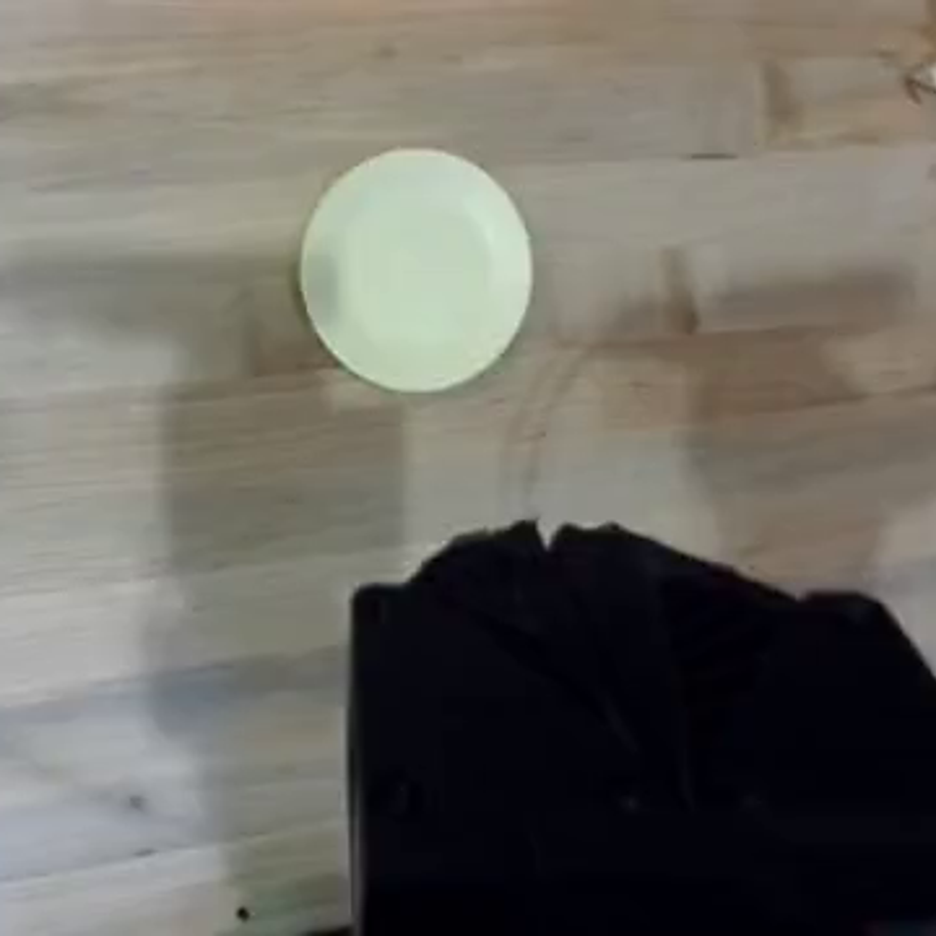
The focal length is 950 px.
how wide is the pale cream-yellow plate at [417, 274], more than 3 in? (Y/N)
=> Y
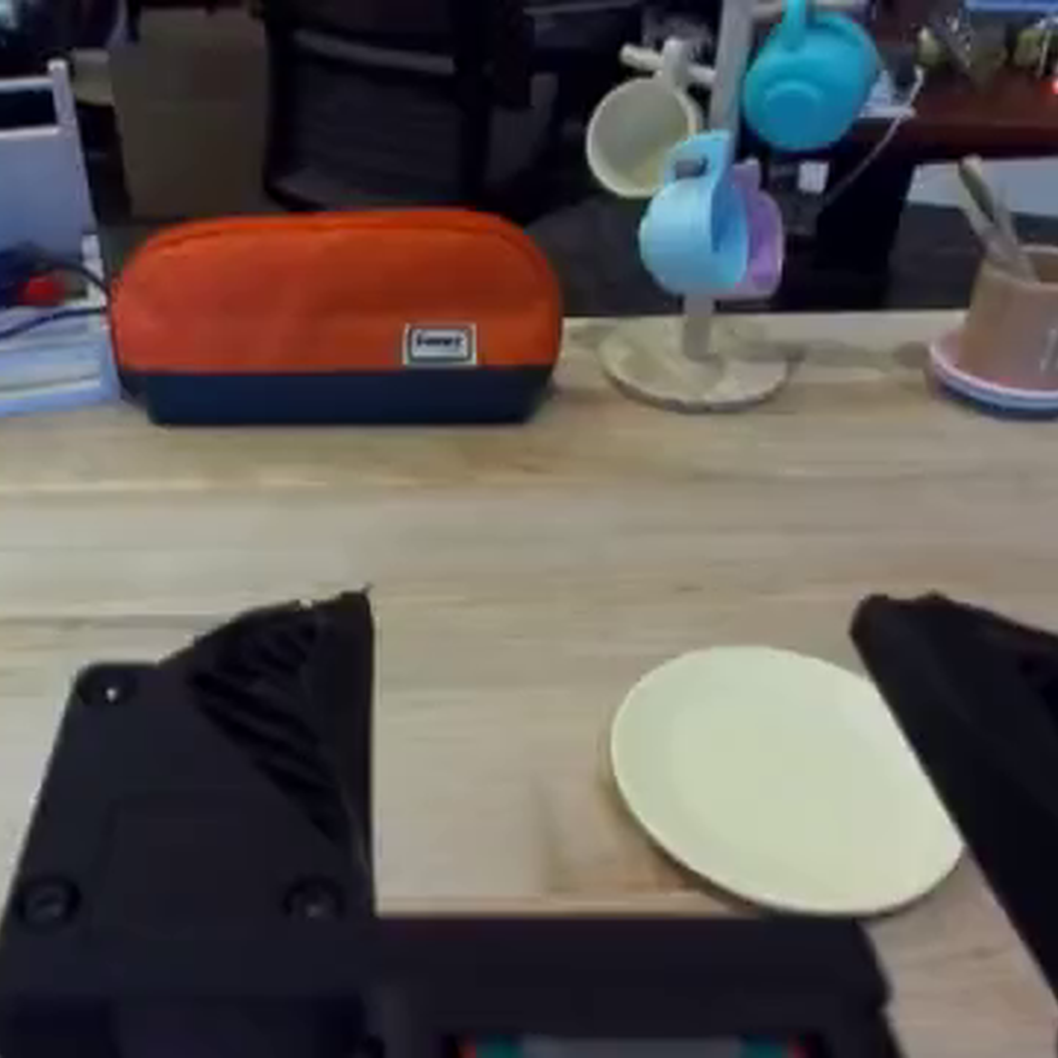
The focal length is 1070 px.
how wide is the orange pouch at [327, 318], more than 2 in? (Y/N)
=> Y
